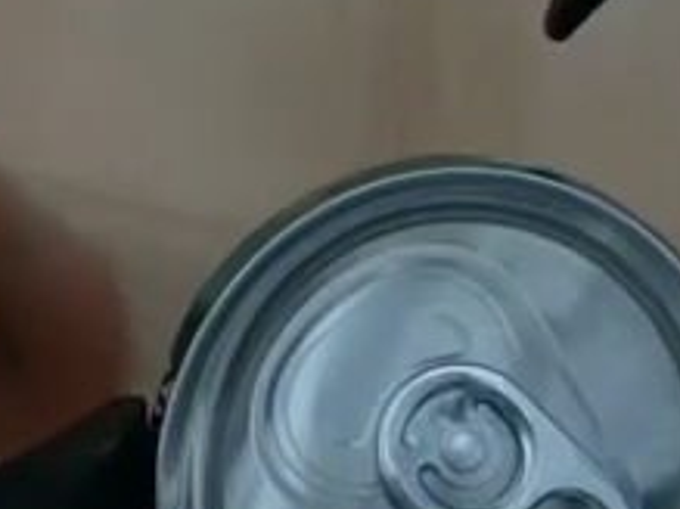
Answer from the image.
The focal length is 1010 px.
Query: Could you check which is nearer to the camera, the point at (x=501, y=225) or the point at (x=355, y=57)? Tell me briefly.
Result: The point at (x=501, y=225), I think.
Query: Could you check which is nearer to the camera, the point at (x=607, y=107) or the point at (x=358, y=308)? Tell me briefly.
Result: The point at (x=358, y=308), I think.
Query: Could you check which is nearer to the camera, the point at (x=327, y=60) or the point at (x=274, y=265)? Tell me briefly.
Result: The point at (x=274, y=265), I think.
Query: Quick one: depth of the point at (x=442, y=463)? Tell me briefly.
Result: Its depth is about 9.1 cm.
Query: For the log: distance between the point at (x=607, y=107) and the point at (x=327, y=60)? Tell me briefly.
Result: Roughly 7.7 cm.
